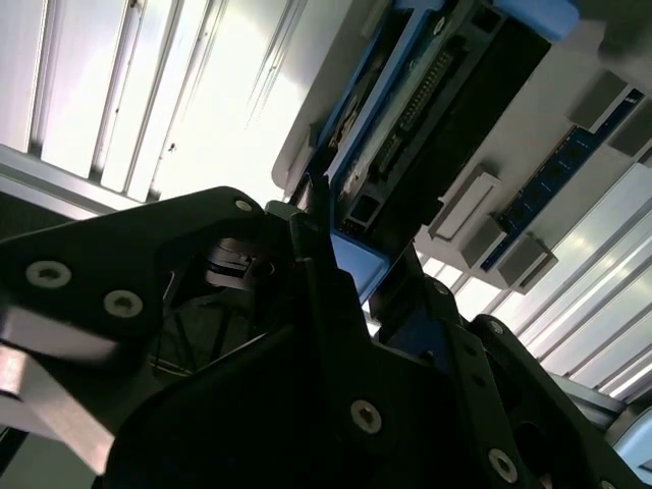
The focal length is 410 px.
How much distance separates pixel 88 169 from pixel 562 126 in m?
0.312

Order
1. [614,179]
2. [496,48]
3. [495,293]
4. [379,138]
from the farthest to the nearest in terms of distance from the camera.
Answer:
[495,293] → [614,179] → [379,138] → [496,48]

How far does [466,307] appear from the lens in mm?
339

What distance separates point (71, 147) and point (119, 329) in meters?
0.258

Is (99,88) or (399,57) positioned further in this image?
(99,88)

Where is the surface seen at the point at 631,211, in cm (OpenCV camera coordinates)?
(22.4, -2.3, 29.1)

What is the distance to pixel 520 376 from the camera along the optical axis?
0.338 ft

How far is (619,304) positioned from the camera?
336mm

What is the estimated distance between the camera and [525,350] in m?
0.111

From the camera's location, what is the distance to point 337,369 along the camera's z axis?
2.71 inches

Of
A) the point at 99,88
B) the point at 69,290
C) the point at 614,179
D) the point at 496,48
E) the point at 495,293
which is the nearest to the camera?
the point at 69,290

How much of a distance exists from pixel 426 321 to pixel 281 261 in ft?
0.138

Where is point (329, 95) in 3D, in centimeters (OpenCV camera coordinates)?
(0.3, -9.0, 24.6)

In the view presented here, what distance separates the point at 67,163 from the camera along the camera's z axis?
0.891ft

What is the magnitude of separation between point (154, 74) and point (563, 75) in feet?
0.800

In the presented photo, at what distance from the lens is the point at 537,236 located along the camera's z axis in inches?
11.59

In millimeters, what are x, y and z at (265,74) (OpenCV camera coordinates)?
(-35, -101, 243)

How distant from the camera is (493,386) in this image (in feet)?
0.279

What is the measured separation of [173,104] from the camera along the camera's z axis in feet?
0.830

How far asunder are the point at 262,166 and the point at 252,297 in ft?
0.592

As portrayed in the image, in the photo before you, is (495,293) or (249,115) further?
(495,293)

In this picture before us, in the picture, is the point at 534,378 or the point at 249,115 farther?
the point at 249,115

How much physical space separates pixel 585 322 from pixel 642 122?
0.180m
